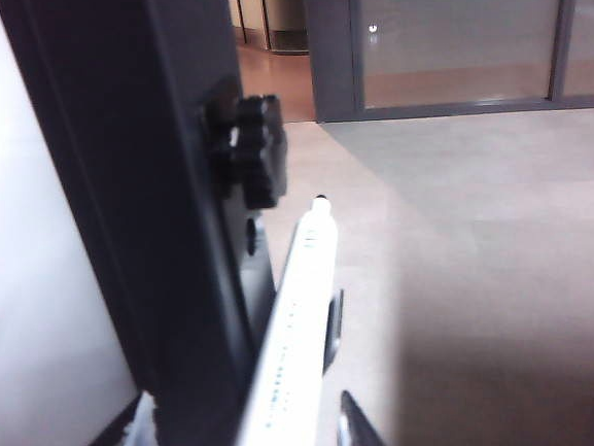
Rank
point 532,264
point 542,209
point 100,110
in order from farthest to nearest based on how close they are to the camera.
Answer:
point 542,209
point 532,264
point 100,110

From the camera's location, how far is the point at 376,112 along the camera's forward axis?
2.693m

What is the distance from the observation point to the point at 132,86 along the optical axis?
0.076m

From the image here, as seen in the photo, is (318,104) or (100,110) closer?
(100,110)

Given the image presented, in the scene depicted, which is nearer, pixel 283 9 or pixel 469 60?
pixel 469 60

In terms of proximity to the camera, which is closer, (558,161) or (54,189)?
(54,189)

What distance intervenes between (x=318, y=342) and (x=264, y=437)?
0.030 m

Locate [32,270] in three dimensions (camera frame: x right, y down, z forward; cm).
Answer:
(-6.4, 1.2, 11.4)

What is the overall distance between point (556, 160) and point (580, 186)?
0.877ft

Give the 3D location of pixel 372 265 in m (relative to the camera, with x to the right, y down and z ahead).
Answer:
(0.242, 0.136, 1.512)

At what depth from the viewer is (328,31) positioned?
251.4cm

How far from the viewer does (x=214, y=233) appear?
92 mm

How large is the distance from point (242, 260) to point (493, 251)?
1.534m

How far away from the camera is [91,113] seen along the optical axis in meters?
0.080

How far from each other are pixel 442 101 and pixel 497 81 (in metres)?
0.293

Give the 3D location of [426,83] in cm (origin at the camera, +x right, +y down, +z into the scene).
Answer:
(71.4, -76.5, 258.1)

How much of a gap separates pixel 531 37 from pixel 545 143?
23.76 inches

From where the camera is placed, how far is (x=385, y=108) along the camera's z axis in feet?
8.792

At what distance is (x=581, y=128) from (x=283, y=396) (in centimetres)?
266.7

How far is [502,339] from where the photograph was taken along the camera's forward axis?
3.857 feet

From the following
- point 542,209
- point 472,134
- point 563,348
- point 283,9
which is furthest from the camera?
point 283,9

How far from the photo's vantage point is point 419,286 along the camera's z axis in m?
1.390

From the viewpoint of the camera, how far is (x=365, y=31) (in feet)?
8.203
